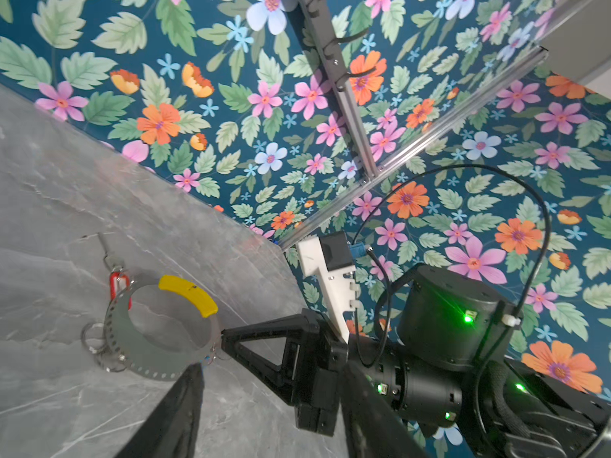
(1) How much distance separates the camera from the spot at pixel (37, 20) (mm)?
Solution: 281
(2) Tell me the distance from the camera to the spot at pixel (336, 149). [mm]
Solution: 744
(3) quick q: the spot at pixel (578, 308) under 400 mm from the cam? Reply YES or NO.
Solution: NO
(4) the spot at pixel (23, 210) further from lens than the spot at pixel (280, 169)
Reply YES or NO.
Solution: NO
